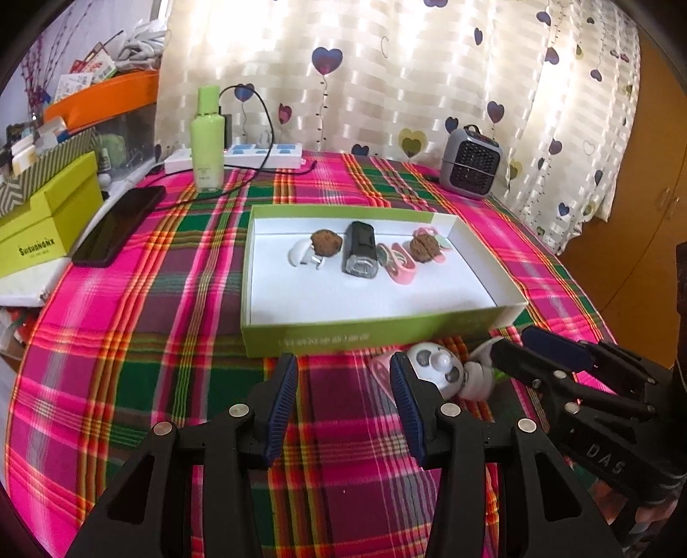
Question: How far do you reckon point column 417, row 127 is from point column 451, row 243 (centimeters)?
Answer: Somewhere around 39.8 centimeters.

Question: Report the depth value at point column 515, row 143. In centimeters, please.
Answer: Its depth is about 50.4 centimeters.

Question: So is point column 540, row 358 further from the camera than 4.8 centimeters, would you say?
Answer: yes

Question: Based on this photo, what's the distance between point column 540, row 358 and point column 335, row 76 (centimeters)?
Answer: Estimated: 57.2 centimeters.

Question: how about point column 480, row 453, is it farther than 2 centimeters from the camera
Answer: yes

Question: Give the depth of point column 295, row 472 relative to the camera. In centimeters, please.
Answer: Maybe 12.2 centimeters.

